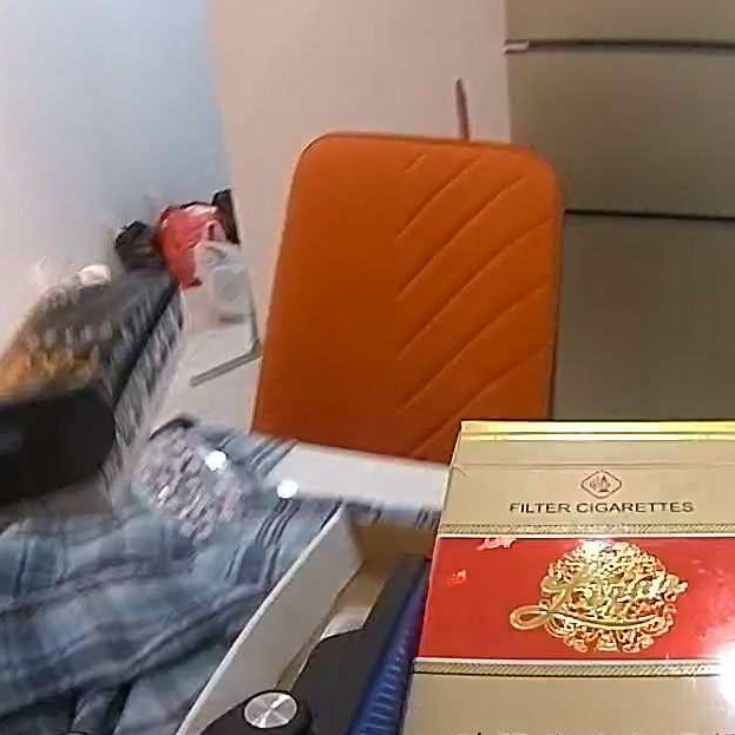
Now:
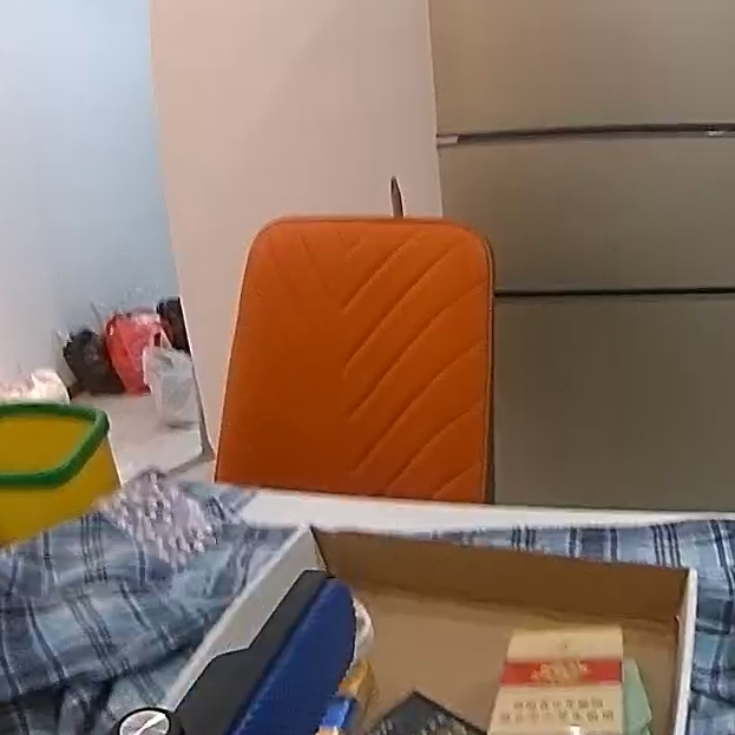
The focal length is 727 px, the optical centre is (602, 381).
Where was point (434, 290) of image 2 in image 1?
[496, 224]
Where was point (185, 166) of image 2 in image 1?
[239, 62]
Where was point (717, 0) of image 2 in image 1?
out of view
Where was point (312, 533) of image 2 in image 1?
[348, 515]
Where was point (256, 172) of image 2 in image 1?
[314, 68]
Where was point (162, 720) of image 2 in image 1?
on the gripper
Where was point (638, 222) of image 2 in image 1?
[721, 145]
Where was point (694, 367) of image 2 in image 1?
out of view
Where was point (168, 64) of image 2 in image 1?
out of view
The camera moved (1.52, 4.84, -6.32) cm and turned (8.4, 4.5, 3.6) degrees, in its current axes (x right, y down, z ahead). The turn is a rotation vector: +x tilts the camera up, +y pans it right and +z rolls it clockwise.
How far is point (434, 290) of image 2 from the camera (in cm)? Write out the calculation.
In image 1: (496, 224)
Lens distortion: small
With the camera's turn undone = (496, 224) rotated by (-8.4, -4.5, -3.6) degrees = (433, 340)
Shift in y = 340 - 290 = 50 px
Pixels from centre = 340 - 381 = -41 px
Depth = (focal length × move down - pixels from centre × move ahead) / shift = (727 × 4.84 - (-41) × (-6.32)) / 50 = (3518.68 - 259.12) / 50 = 3259.56 / 50 = 65.2 cm
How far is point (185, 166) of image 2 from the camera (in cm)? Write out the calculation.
In image 1: (239, 62)
Lens distortion: too large to triangulate
Estimated depth ≈ 156.3 cm
